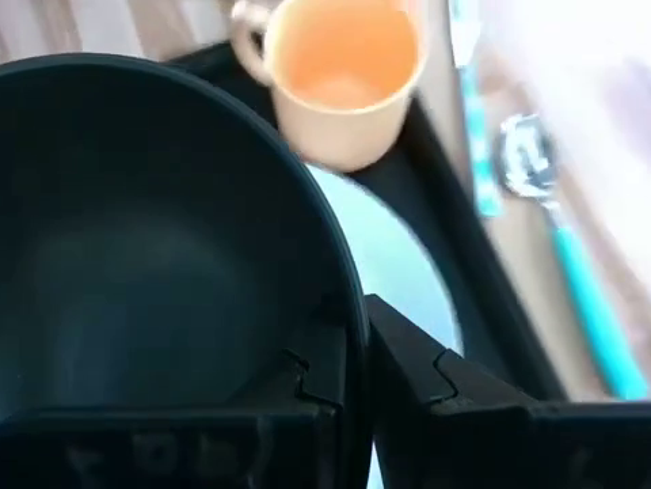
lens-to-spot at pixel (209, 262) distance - 5.4 in.
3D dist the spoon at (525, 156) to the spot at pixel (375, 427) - 10.6 in.
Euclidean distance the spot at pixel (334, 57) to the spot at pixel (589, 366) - 9.9 in.
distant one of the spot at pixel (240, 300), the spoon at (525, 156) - The spoon at (525, 156).
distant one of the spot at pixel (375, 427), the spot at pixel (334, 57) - The spot at pixel (334, 57).
